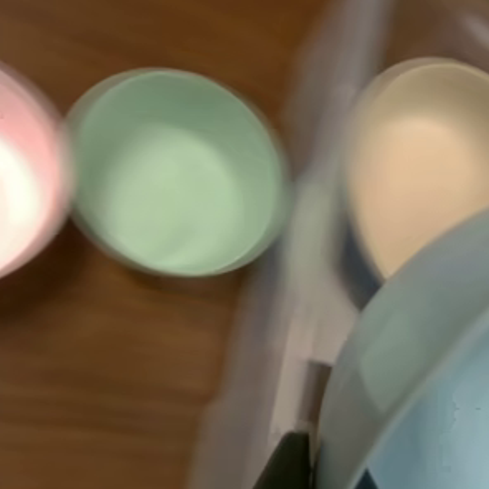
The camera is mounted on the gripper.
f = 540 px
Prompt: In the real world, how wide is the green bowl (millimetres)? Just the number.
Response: 120

